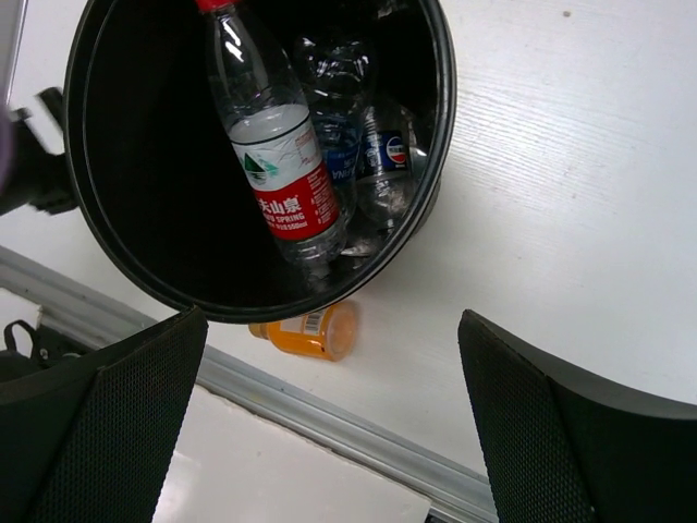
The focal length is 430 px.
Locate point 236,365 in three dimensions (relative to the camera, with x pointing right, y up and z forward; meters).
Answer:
(-0.145, -0.126, 0.549)

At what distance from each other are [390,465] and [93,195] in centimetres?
41.6

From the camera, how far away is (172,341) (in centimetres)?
12.2

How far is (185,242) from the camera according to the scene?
314 mm

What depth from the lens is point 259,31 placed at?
0.911 ft

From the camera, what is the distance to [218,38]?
0.903 ft

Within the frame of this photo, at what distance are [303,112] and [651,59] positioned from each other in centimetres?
34.3

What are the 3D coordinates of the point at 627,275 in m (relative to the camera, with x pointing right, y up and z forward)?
(0.274, -0.007, 0.414)

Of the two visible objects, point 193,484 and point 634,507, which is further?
point 193,484

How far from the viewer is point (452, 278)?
1.516ft

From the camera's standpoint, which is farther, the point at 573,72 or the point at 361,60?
the point at 573,72

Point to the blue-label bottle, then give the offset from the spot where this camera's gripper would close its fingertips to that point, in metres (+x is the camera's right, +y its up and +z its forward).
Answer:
[389, 153], offset (0.047, 0.131, 0.277)

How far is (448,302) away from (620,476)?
40.9 cm

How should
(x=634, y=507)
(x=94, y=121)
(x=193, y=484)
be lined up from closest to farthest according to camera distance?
(x=634, y=507) < (x=94, y=121) < (x=193, y=484)

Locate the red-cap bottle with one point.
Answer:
(285, 185)

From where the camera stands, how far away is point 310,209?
13.20 inches

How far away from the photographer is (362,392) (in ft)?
1.643

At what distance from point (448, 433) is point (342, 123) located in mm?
349

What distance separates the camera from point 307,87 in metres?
0.311
